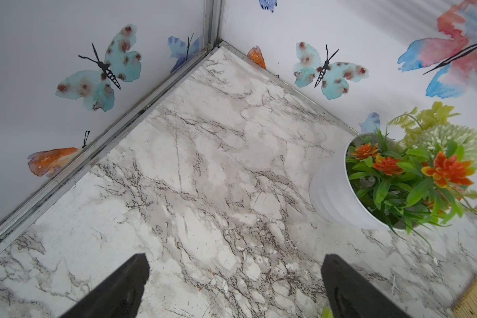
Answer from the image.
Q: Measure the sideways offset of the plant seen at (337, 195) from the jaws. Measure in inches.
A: 5.7 inches right.
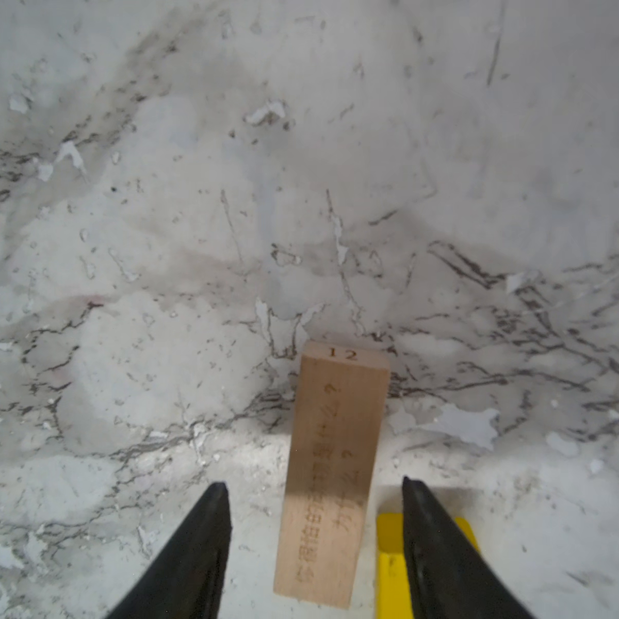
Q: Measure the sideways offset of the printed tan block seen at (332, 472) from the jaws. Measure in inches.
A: 0.3 inches right.
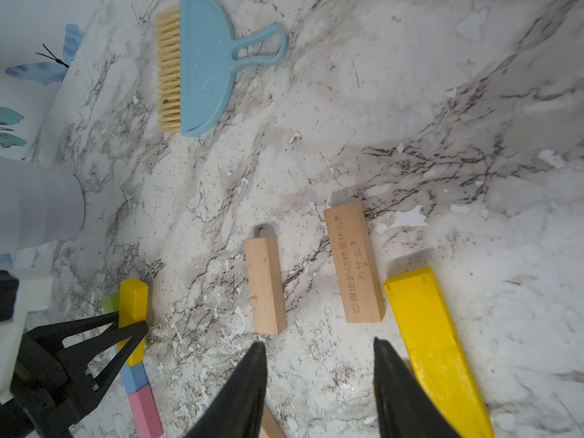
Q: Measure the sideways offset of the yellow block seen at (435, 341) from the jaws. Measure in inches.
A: 2.8 inches right.
